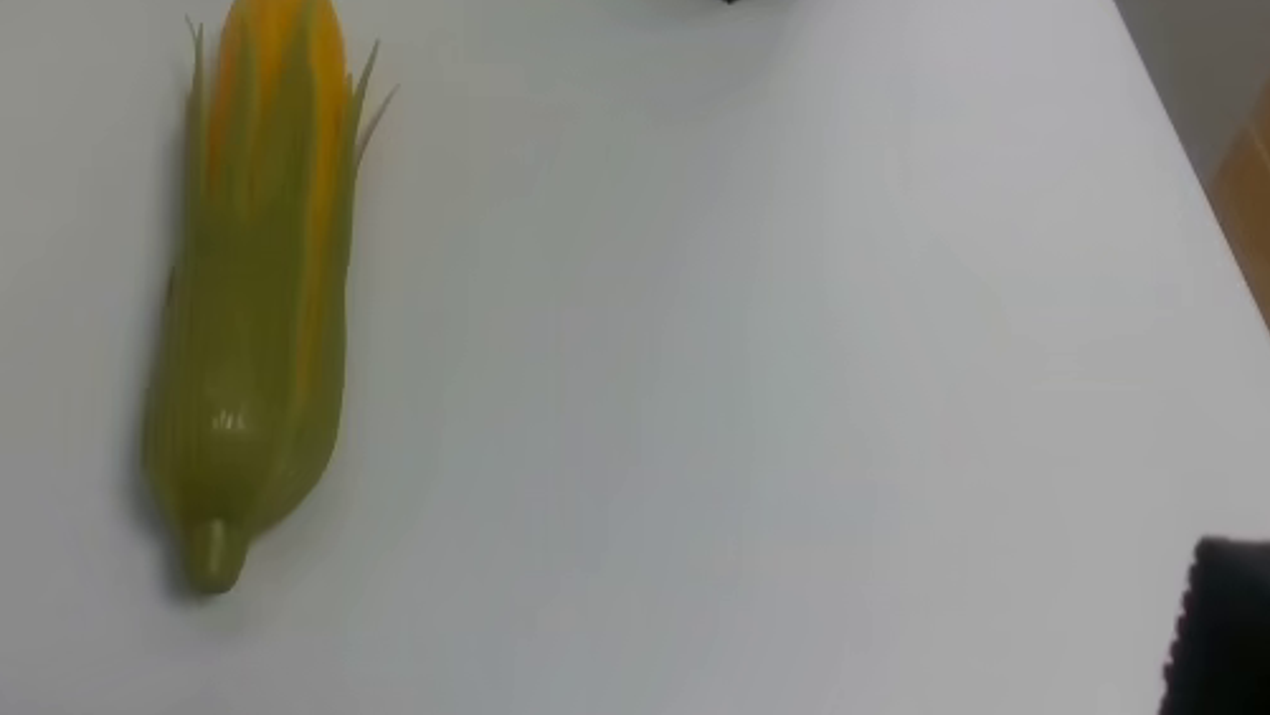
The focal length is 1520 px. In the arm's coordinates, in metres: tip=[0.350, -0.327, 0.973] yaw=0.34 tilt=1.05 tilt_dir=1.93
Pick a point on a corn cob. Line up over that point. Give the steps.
Corn cob: pixel (252, 272)
Going straight down, the gripper lands: below the image
Error right in the image: about -0.078 m
Error up in the image: about 0.185 m
Image right, in the arm's axes = (cos(yaw), sin(yaw)) = (cos(0.34), sin(0.34)) = (0.943, 0.333)
Image up, in the arm's axes = (-sin(yaw), cos(yaw)) = (-0.333, 0.943)
Move = error right * image right + error up * image up = -0.078 * (0.943, 0.333) + 0.185 * (-0.333, 0.943) = (-0.135, 0.148) m
Target = tip + move = (0.350, -0.327) + (-0.135, 0.148) = (0.215, -0.179) m
Distance to move = sqrt((-0.135)^2 + 0.148^2) = 0.200 m
Lined up already (within 0.02 m)? 0.200 >= 0.02, so no
